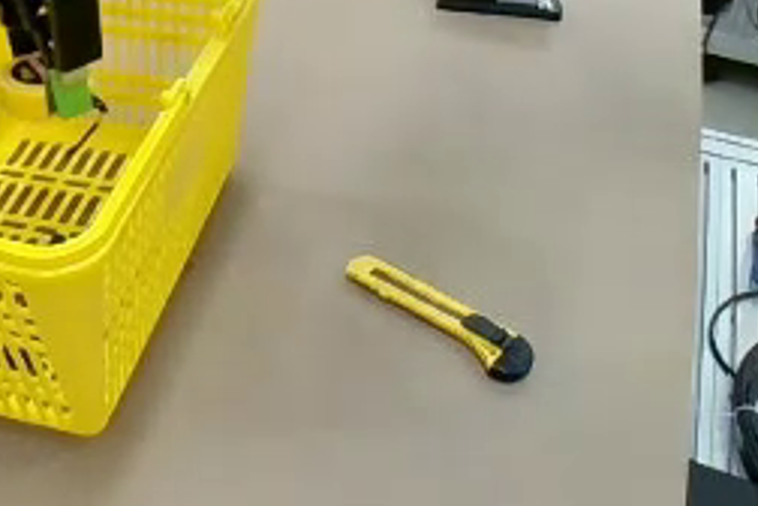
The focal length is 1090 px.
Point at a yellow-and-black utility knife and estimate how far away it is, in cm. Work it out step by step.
Pixel: (506, 353)
Opposite edges: (350, 266), (527, 369)
Size in the image = sqrt((527 - 350)^2 + (369 - 266)^2) = 205 px
Actual size ≈ 14.2 cm
Depth = focal length * actual size / size in the image = 1090 * 14.2 / 205 = 75.5 cm
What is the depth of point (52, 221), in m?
0.76
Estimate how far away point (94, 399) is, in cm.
60.6
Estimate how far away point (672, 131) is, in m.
0.87
